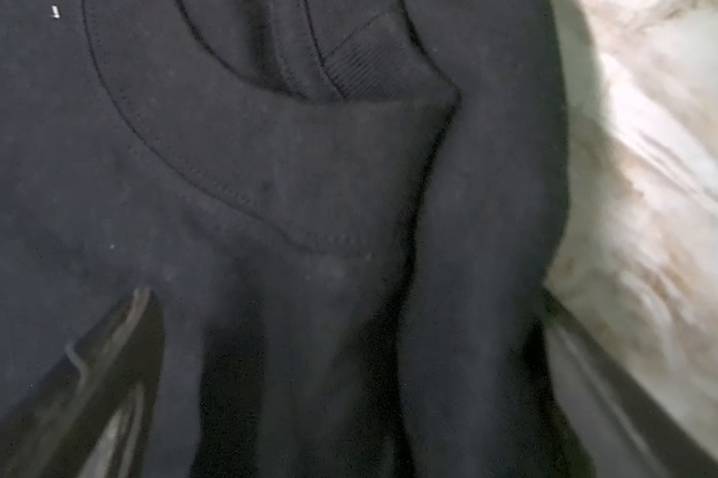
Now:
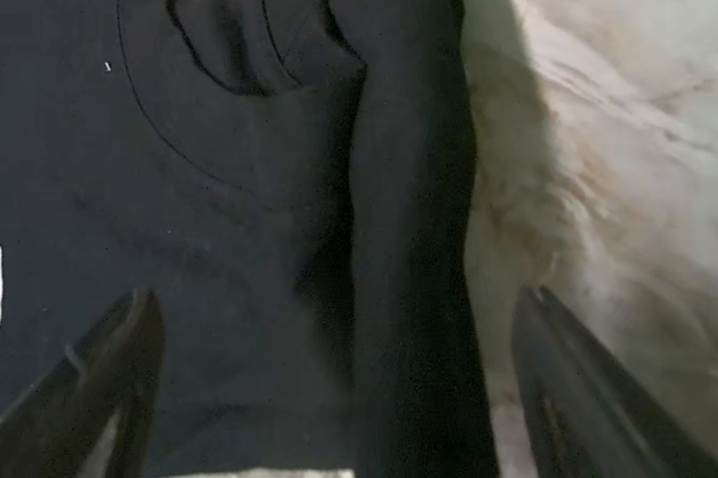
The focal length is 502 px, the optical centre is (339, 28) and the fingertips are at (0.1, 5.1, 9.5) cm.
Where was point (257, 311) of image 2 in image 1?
[237, 377]
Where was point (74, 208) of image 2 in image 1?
out of view
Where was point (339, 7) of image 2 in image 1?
[421, 16]
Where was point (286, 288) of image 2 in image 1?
[322, 354]
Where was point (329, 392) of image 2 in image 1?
out of view
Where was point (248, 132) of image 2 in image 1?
[271, 140]
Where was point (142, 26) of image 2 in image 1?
out of view
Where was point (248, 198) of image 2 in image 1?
[247, 222]
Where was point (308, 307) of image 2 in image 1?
[353, 384]
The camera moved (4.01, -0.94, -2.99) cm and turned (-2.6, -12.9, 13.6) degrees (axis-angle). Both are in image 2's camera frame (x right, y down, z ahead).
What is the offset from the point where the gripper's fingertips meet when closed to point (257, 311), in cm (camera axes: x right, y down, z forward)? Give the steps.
Same point in image 1: (237, 377)
Lens distortion: small
Corrected for the turn = (237, 377) rotated by (2.6, 12.9, -13.6) degrees = (431, 344)
Disparity in x = 431 − 257 = 174 px
Pixels from centre = 431 − 339 = 92 px
Depth = (focal length × move right − pixels from centre × move ahead) ÷ disparity = (502 × 4.01 − 92 × (-2.99)) ÷ 174 = (2013.02 − (-275.08)) ÷ 174 = 2288.1 ÷ 174 = 13.2 cm
Right of the camera ≈ -2.2 cm
Down from the camera ≈ 7.0 cm
Offset = (right, down, depth) − fingertips = (-2.2, 7.0, 13.2) − (0.1, 5.1, 9.5) = (-2.3, 1.9, 3.7) cm
Would closing now pinch that exact spot? no
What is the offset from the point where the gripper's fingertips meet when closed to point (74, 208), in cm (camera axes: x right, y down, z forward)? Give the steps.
Same point in image 1: out of view, so can't triangulate
Estimated depth ≈ 17.9 cm
Right of the camera ≈ -9.5 cm
Down from the camera ≈ 6.0 cm
Offset = (right, down, depth) − fingertips = (-9.5, 6.0, 17.9) − (0.1, 5.1, 9.5) = (-9.6, 0.9, 8.4) cm
Would closing now pinch that exact spot? no
